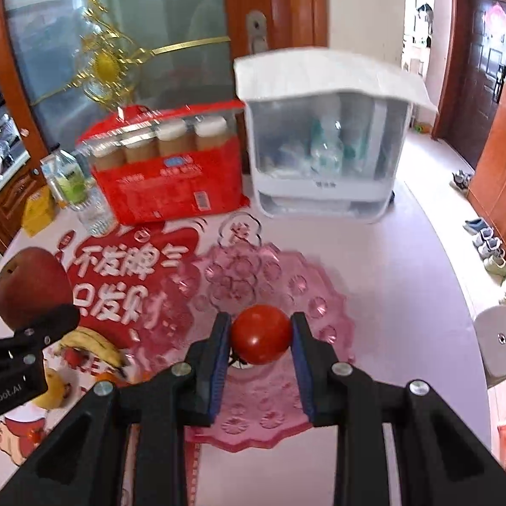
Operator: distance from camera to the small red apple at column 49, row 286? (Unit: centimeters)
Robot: 12.5 cm
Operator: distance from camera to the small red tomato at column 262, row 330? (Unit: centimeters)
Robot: 10.2 cm
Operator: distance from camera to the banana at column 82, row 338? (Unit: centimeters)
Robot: 32.5 cm
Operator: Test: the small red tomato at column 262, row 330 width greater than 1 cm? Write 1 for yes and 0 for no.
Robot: 1
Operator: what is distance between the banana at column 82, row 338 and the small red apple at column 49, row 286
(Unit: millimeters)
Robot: 273 mm
